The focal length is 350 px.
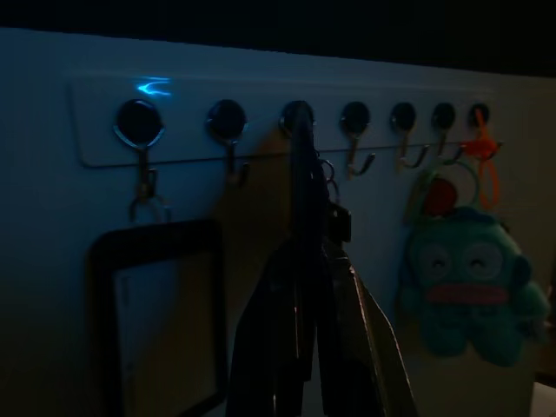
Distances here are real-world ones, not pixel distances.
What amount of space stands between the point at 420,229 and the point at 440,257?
0.02 m

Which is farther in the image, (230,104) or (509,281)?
(509,281)

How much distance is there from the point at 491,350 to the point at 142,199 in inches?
9.76

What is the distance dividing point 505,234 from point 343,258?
0.684 ft

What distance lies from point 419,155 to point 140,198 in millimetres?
199

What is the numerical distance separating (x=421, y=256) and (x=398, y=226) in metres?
0.03

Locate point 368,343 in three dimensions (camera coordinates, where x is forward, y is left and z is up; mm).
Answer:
(68, -18, -26)

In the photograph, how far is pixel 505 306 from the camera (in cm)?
23.4

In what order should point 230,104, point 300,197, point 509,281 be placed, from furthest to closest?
point 509,281 → point 230,104 → point 300,197

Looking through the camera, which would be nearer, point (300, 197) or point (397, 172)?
point (300, 197)

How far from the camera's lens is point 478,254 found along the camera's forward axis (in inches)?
9.43

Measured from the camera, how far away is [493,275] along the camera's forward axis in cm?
23.6

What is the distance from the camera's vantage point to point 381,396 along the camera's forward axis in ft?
0.20

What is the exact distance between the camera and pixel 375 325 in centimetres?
7.2

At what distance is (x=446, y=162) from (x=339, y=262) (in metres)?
0.23

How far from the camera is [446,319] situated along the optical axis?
0.834ft

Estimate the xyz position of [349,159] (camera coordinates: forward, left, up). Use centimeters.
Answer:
(21.8, -4.5, 3.2)

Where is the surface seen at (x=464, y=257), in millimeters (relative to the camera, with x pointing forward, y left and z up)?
(243, -132, -34)

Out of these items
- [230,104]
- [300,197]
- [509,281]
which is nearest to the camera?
[300,197]

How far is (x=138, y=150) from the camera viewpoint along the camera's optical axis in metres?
0.15

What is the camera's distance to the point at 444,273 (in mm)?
250

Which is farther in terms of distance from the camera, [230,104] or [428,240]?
[428,240]

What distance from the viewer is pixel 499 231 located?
0.24 metres
